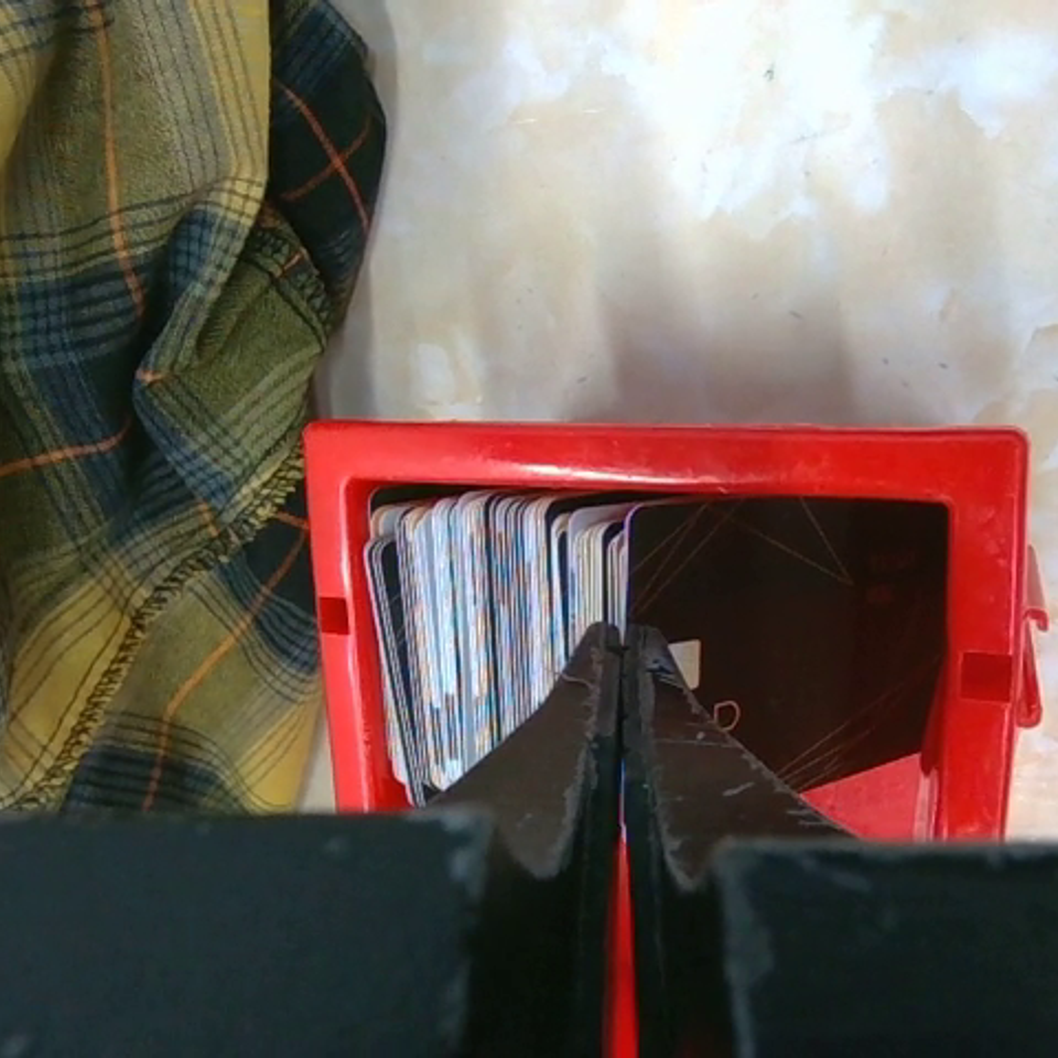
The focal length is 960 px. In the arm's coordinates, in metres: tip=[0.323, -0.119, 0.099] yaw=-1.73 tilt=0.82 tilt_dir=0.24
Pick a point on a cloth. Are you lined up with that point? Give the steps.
Cloth: at (27, 197)
Spot straight below the gripper: (758, 568)
Gap right in the image: about -0.128 m
Gap up in the image: about 0.079 m
Image right, in the arm's axes = (cos(yaw), sin(yaw)) = (cos(-1.73), sin(-1.73)) = (-0.159, -0.987)
Image up, in the arm's axes = (-sin(yaw), cos(yaw)) = (0.987, -0.159)
Move = gap right * image right + gap up * image up = -0.128 * (-0.159, -0.987) + 0.079 * (0.987, -0.159) = (0.098, 0.114) m
Goal = tip + move = (0.323, -0.119) + (0.098, 0.114) = (0.421, -0.005) m
Length of the move = sqrt(0.098^2 + 0.114^2) = 0.150 m
Lined up (within 0.02 m)? 0.150 >= 0.02, so no
